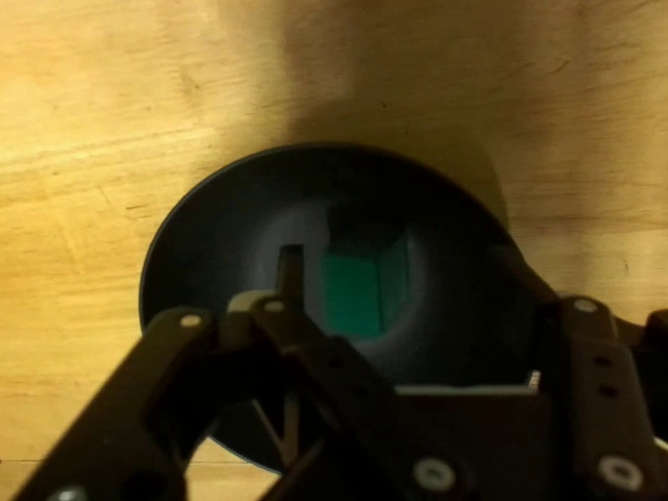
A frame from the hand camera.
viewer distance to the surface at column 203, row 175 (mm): 257
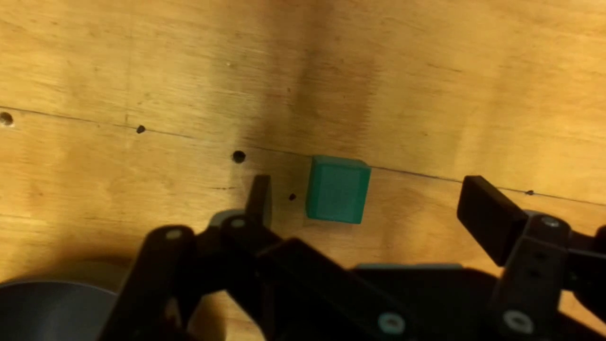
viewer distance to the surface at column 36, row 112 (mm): 234
